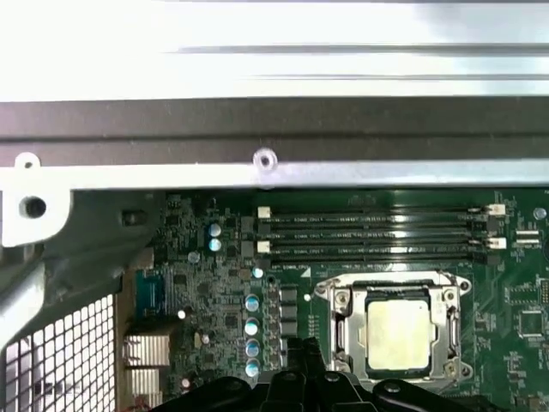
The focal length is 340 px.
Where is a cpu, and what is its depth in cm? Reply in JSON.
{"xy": [396, 335], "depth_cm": 21.1}
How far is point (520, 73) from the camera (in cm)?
24.6
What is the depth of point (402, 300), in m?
0.21
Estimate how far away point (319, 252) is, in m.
0.22
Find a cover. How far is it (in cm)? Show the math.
Location: (344, 330)
Edges: (329, 333), (460, 330)
Size in the image = √((460 − 329)² + (333 − 330)²) = 131 px
True size ≈ 8.3 cm
Distance = focal length × true size ÷ size in the image = 340 × 8.3 ÷ 131 = 21.5 cm
